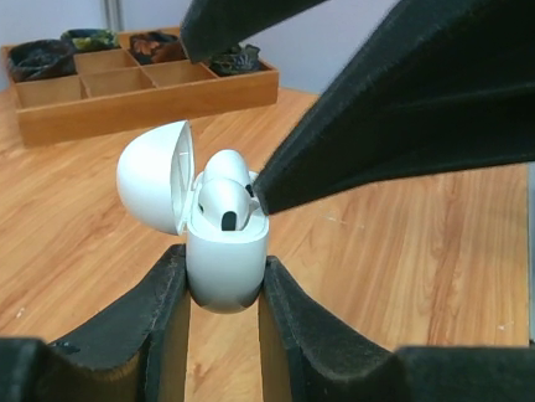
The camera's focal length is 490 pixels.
The earbud located at (223, 199) is how far from the camera?

4.6 in

How far from the camera would you say the white charging case is?

4.4 in

Find the true width of the earbud located at (223, 199).

0.5 in

